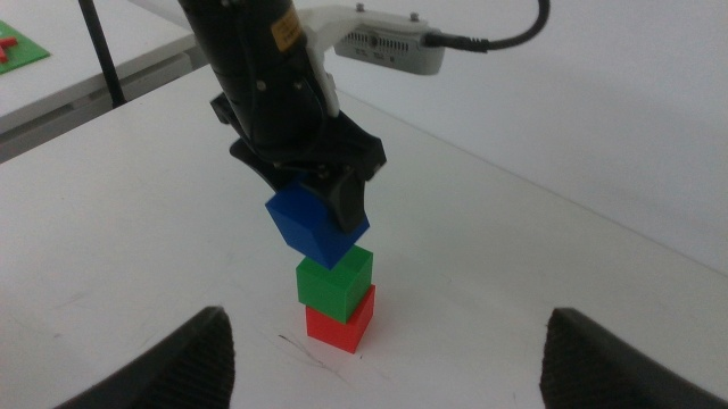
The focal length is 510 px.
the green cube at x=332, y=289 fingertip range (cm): 30.5
